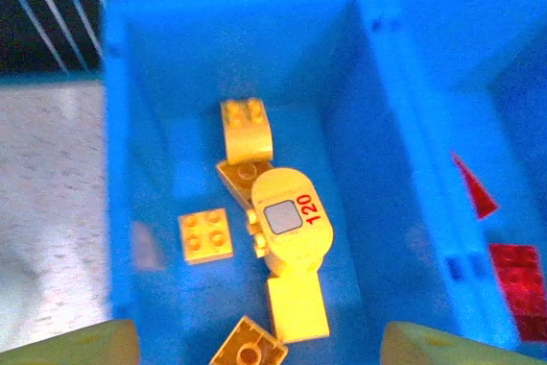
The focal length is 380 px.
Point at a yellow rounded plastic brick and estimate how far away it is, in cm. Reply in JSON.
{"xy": [289, 226], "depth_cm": 21.1}
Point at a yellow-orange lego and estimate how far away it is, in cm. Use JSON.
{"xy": [247, 127], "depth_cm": 26.2}
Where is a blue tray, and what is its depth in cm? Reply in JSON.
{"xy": [383, 75], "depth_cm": 19.3}
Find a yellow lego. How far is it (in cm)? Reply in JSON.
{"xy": [247, 360], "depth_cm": 20.9}
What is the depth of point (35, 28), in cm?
29.2
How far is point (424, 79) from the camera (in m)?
0.191
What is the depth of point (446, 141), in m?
0.179
